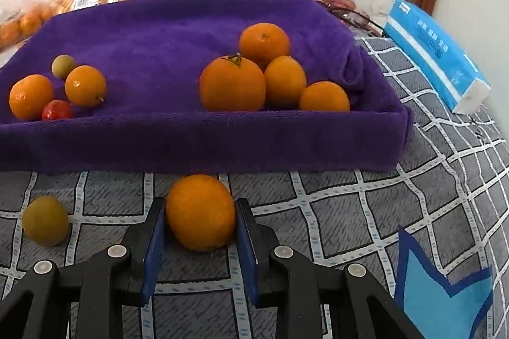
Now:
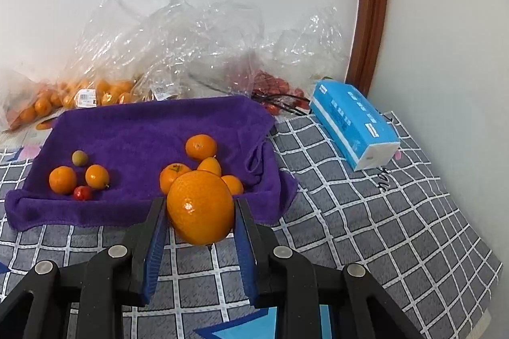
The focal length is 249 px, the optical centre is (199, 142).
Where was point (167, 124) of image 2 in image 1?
[201, 25]
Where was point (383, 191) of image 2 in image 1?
[482, 143]
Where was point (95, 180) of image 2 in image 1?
[80, 89]
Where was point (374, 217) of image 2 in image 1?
[483, 174]
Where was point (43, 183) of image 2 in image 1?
[1, 104]
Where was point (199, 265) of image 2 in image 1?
hidden
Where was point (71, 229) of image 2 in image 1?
[33, 180]
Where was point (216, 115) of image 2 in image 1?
[271, 20]
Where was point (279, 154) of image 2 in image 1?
hidden
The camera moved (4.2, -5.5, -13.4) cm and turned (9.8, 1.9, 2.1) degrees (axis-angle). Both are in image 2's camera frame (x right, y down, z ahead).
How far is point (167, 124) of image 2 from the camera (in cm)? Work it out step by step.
In image 1: (201, 25)
Lens distortion: too large to triangulate
Depth ~ 40.8 cm
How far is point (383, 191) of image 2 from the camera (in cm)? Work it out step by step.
In image 1: (482, 143)
Lens distortion: too large to triangulate
Depth ~ 27.0 cm
